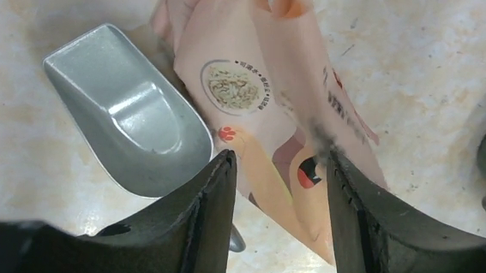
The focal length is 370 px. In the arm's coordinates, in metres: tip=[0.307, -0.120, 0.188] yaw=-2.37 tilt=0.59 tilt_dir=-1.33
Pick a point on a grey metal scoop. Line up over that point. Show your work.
Grey metal scoop: at (140, 123)
Where the gripper would land: (223, 80)
Gap right in the image ≈ -0.061 m
Gap up in the image ≈ -0.047 m
Image right, in the arm's axes = (cos(yaw), sin(yaw)) = (cos(-2.37), sin(-2.37)) = (-0.717, -0.697)
Image up, in the arm's axes = (-sin(yaw), cos(yaw)) = (0.697, -0.717)
Move = gap right × image right + gap up × image up = -0.061 × (-0.717, -0.697) + (-0.047) × (0.697, -0.717) = (0.011, 0.076) m
New position = tip + move = (0.307, -0.120) + (0.011, 0.076) = (0.318, -0.044) m
Distance to move = √(0.011² + 0.076²) = 0.077 m
Already lined up (within 0.02 m)? 0.077 ≥ 0.02, so no
